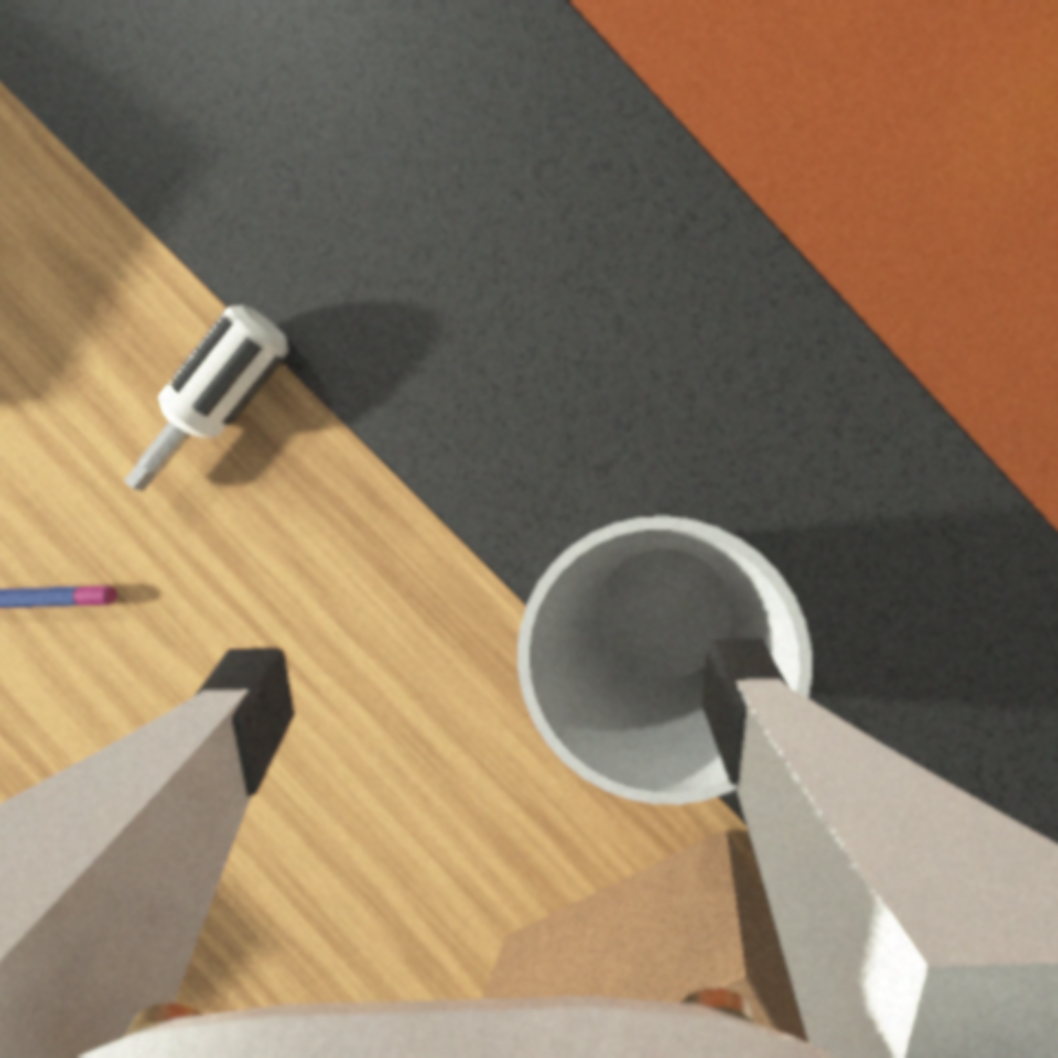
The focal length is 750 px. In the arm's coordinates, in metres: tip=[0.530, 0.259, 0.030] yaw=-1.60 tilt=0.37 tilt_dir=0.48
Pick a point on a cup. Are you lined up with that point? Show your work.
Cup: at (646, 651)
Going straight down, the gripper lands at: (589, 579)
Offset right in the picture ≈ 0.017 m
Offset up in the picture ≈ -0.030 m
Picture right, in the arm's axes = (cos(yaw), sin(yaw)) = (cos(-1.60), sin(-1.60)) = (-0.029, -1.000)
Picture up, in the arm's axes = (-sin(yaw), cos(yaw)) = (1.000, -0.029)
Move = offset right × picture right + offset up × picture up = 0.017 × (-0.029, -1.000) + (-0.030) × (1.000, -0.029) = (-0.030, -0.016) m
Target = tip + move = (0.530, 0.259) + (-0.030, -0.016) = (0.500, 0.243) m
Length of the move = √((-0.030)² + (-0.016)²) = 0.034 m
Lined up (within 0.02 m)? 0.034 ≥ 0.02, so no
